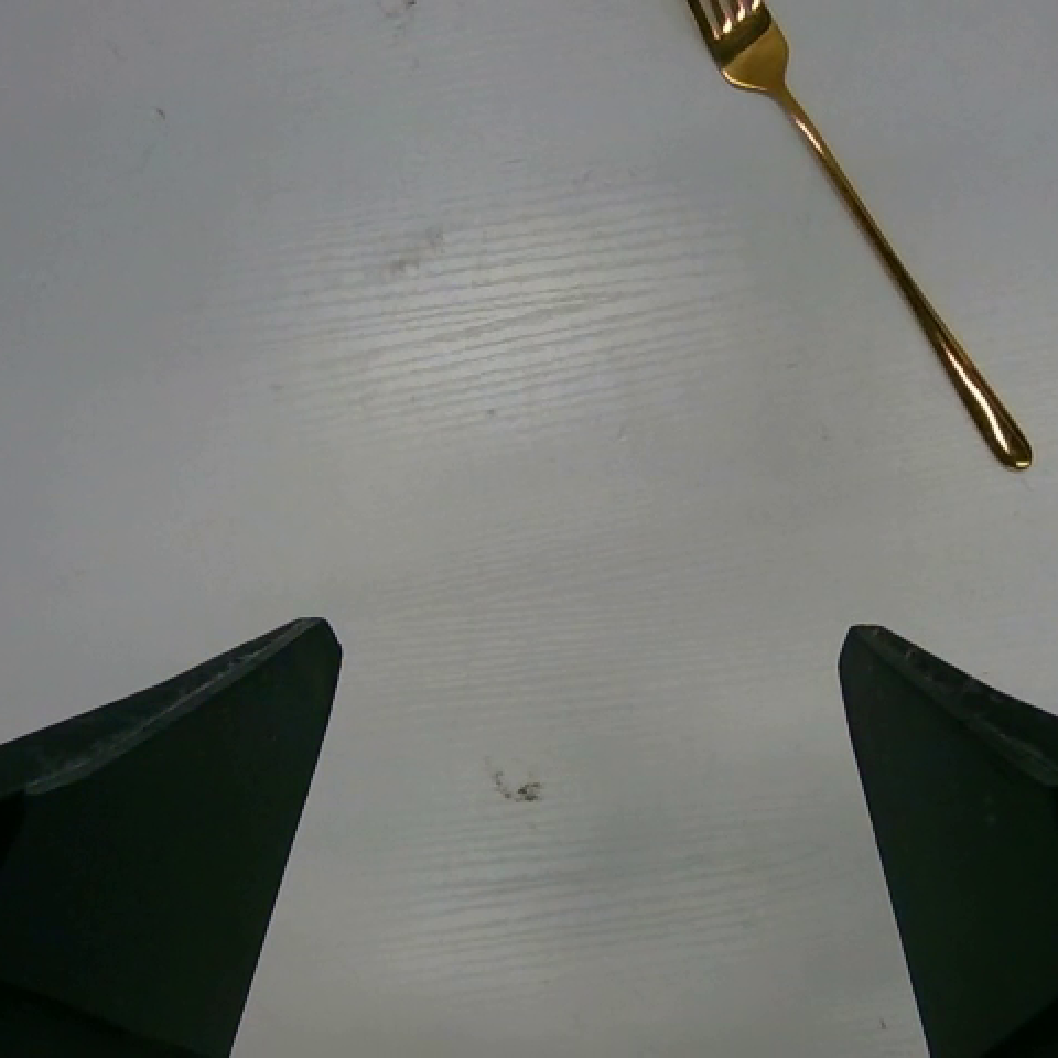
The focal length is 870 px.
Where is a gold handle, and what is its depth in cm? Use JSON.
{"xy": [997, 424], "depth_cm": 28.3}
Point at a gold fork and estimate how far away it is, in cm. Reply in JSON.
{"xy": [748, 45], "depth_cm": 28.4}
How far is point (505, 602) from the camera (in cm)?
29.3
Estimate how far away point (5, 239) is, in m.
0.302
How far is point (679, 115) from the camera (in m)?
0.288
